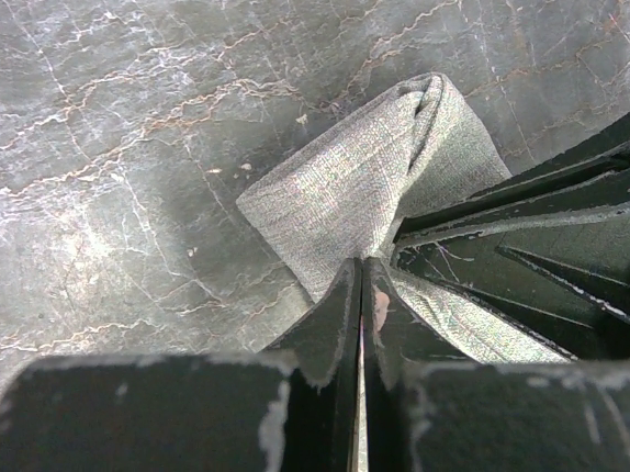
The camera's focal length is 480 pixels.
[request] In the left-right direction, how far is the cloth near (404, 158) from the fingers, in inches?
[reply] right 0.6 in
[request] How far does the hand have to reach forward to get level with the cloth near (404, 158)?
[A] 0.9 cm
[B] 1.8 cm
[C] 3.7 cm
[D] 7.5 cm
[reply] C
